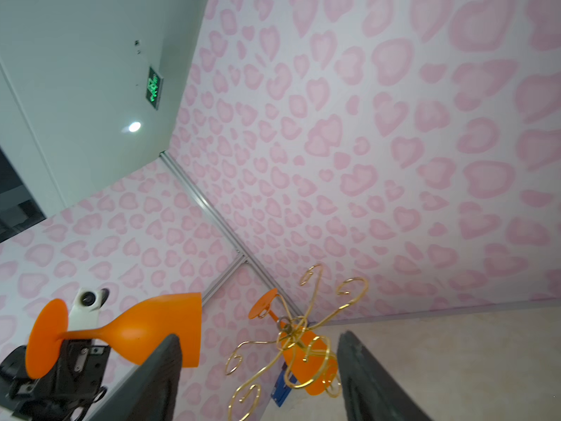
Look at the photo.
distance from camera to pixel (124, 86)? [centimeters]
186.7
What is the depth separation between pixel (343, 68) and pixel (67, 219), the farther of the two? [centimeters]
23.0
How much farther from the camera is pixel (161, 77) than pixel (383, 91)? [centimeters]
131.5
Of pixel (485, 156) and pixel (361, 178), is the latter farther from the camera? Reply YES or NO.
YES
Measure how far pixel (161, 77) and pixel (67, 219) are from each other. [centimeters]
150.3
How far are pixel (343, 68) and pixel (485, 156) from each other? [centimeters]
30.0
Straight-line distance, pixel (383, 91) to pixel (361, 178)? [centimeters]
18.2
